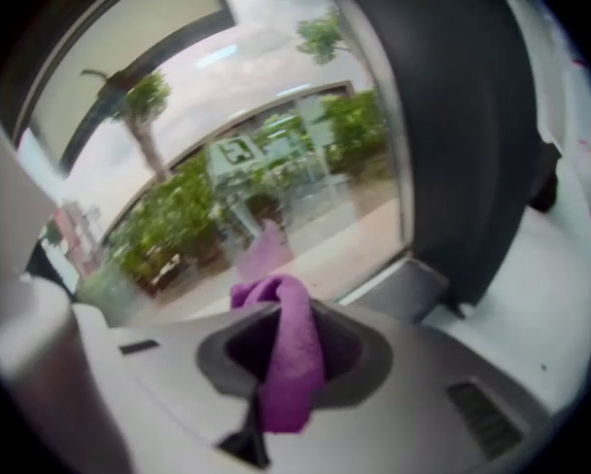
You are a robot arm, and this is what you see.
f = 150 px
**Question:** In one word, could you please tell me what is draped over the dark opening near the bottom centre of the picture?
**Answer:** Cloth

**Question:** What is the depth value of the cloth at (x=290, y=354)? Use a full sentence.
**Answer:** The camera's distance to the cloth at (x=290, y=354) comes out to 7.8 cm.

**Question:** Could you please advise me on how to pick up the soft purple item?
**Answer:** Pinch it gently and lift

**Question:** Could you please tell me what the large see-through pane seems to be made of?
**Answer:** Clear glass

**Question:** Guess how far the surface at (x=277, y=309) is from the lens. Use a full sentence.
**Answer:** In this image, the depth of the surface at (x=277, y=309) is roughly 9.5 cm.

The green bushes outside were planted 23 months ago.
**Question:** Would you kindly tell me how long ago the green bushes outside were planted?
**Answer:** The green bushes outside were planted 23 months ago.

